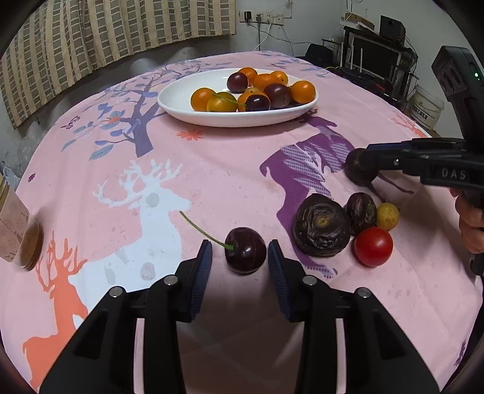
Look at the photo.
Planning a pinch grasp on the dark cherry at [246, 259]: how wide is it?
My estimate is 2.6 cm.
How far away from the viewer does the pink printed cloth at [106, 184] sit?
Roughly 16.9 cm.
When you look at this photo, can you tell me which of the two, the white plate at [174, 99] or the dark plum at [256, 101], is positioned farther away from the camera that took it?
The white plate, I'd say.
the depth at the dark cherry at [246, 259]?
That's 10.6 cm.
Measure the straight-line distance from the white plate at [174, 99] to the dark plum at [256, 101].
Somewhere around 16.4 cm.
